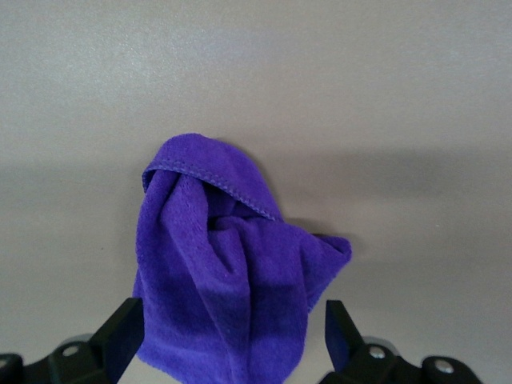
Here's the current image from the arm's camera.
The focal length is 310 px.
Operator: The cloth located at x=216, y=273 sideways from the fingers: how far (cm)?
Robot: 1.0 centimetres left
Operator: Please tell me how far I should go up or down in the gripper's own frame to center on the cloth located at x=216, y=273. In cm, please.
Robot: 2.1 centimetres up
